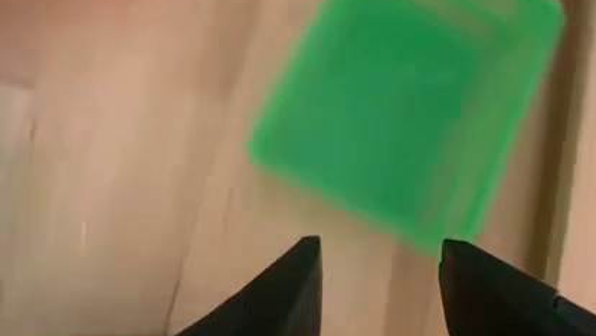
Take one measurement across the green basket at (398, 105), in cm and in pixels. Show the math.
True size ≈ 14.1 cm
Edges: (314, 24), (515, 128)
Size in pixels = √((515 − 314)² + (128 − 24)²) = 226 px
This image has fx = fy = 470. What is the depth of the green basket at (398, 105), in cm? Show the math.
Depth = focal length × true size ÷ size in pixels = 470 × 14.1 ÷ 226 = 29.3 cm
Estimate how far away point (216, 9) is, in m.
0.259
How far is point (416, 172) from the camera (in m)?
0.281
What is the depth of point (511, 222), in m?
0.294
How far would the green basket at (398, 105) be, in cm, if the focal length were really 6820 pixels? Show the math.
Depth = focal length × true size ÷ size in pixels = 6820 × 14.1 ÷ 226 = 425.5 cm
